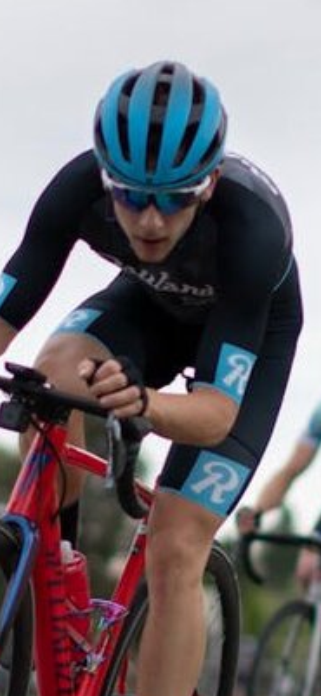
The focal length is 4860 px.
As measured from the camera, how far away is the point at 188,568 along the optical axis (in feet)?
43.6

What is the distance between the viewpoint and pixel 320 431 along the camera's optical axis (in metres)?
28.2

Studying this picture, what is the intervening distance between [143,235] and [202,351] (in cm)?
58

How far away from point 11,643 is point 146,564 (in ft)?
3.16

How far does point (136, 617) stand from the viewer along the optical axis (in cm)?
1400

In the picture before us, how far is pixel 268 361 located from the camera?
14.1m

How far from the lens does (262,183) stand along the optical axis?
1364 centimetres

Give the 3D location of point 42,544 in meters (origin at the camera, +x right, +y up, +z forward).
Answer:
(-0.31, -0.51, 12.72)

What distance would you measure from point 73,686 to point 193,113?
161 cm

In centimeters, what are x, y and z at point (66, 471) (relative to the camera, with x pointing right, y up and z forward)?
(-25, -33, 1298)

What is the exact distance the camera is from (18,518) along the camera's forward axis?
41.0 ft

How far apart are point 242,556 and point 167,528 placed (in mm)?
13350

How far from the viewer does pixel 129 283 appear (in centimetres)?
1409

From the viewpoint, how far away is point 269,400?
46.1 feet

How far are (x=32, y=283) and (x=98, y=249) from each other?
29cm

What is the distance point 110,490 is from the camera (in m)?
12.1

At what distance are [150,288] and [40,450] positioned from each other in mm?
1094

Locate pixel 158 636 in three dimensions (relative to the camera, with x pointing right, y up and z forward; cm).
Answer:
(0, -78, 1323)
